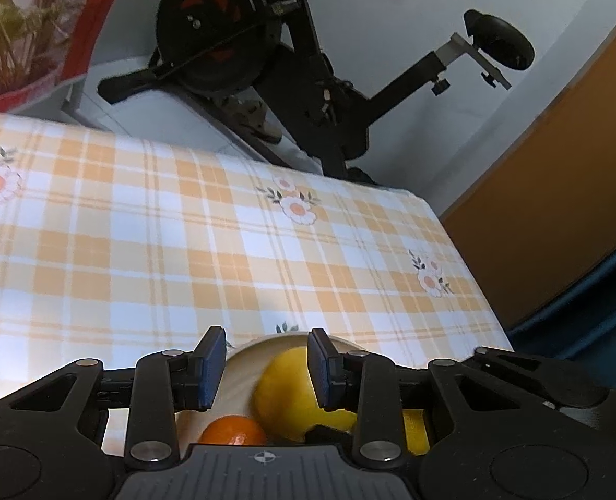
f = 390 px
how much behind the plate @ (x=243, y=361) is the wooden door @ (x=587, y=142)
Roughly 37.2 cm

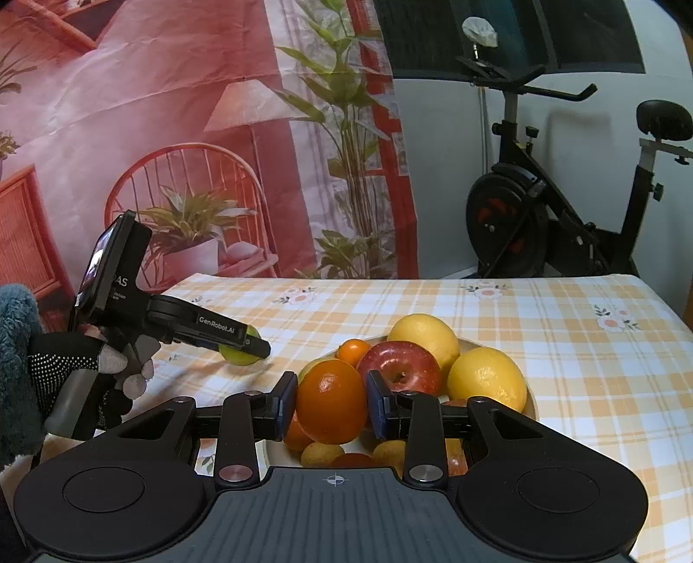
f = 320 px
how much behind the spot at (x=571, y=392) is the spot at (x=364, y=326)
Roughly 16.9 cm

